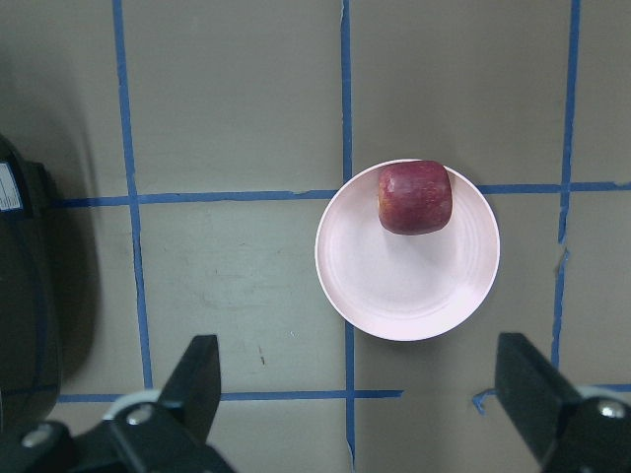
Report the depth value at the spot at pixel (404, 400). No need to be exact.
It's about 548mm away.

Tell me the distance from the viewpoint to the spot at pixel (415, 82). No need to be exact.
I'd say 492mm.

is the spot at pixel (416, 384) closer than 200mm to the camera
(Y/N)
N

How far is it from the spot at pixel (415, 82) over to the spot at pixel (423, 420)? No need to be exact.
I'd say 390mm.

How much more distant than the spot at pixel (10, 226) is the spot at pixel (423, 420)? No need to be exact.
Approximately 123mm.

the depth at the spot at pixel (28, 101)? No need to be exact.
498mm from the camera.

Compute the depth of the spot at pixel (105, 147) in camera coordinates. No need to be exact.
About 505mm from the camera.

